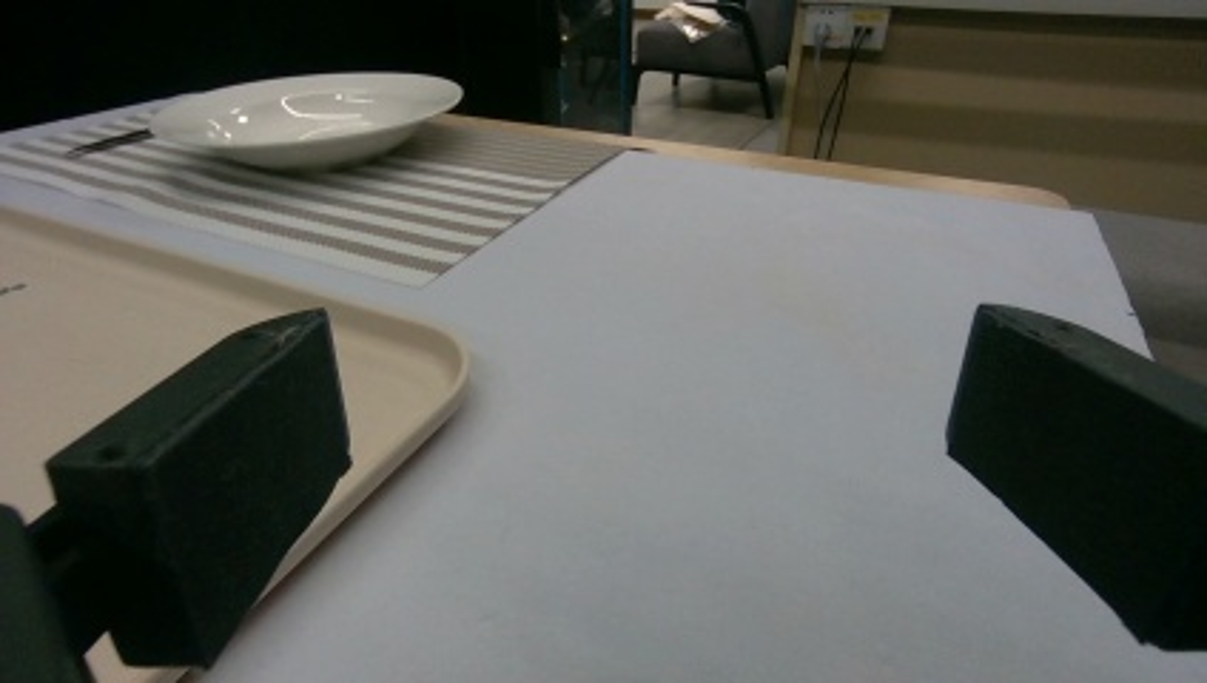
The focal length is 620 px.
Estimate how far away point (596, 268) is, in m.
0.304
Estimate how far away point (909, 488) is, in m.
0.182
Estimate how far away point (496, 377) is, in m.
0.233
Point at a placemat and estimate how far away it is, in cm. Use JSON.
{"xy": [391, 217], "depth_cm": 35.7}
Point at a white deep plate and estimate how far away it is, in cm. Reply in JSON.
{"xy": [303, 120], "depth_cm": 50.2}
